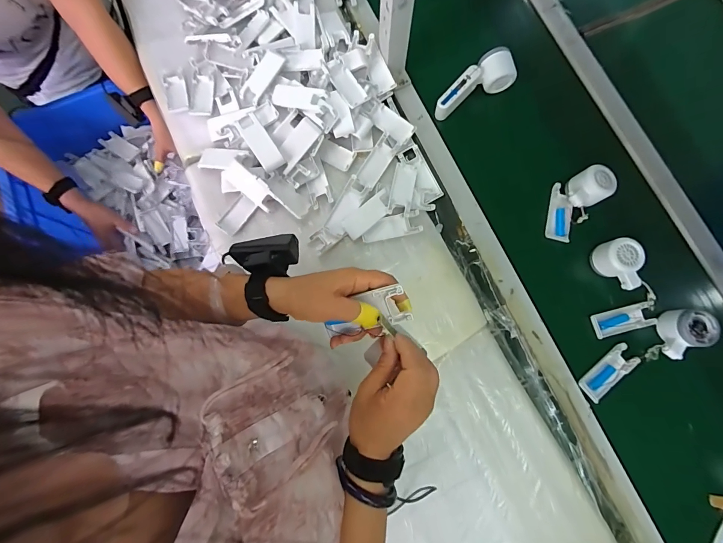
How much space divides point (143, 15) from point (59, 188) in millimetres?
393

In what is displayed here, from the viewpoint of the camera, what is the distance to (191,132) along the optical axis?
62.3cm

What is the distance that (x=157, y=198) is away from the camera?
790 millimetres

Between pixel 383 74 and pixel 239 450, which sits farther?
pixel 383 74

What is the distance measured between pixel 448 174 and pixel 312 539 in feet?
1.851

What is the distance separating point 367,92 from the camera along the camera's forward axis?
602mm

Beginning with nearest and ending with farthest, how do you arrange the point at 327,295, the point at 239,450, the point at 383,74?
1. the point at 239,450
2. the point at 327,295
3. the point at 383,74

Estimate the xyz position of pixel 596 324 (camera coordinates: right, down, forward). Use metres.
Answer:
(0.395, 0.088, 0.570)

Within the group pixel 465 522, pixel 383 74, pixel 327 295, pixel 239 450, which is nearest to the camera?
pixel 239 450

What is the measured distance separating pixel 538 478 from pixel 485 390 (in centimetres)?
14.9

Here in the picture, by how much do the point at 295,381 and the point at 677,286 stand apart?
2.131ft

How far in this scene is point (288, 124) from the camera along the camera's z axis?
22.70 inches

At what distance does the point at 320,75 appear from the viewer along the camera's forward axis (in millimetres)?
605

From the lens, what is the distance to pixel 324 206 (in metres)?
0.600

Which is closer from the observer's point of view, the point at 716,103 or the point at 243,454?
the point at 243,454

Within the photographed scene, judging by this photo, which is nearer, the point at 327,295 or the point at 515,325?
the point at 327,295

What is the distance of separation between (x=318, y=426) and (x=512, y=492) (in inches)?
15.29

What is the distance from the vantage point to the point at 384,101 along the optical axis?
622 mm

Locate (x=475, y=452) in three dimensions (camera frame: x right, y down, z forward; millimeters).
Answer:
(182, 288, 542)

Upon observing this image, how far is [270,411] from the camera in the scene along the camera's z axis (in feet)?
0.996

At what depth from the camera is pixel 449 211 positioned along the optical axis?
0.600 metres

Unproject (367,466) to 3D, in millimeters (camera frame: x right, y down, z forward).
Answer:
(6, 190, 331)

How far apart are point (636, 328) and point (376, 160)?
0.523 metres
